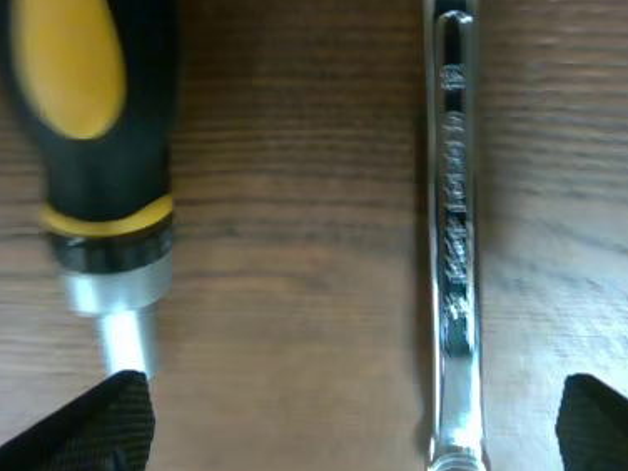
1. Consider the silver wrench at 461,423. Is the black-and-yellow screwdriver at 82,19 to its right or its left in the image?
(1) right
(2) left
2
2. If the robot picked up the black-and-yellow screwdriver at 82,19, which way would it have to carry it in the image to reach the silver wrench at 461,423, down or up?
(1) up
(2) down
2
3. Taking the black-and-yellow screwdriver at 82,19 as the reference, is the silver wrench at 461,423 closer or farther from the camera's point of view?
(1) farther
(2) closer
1
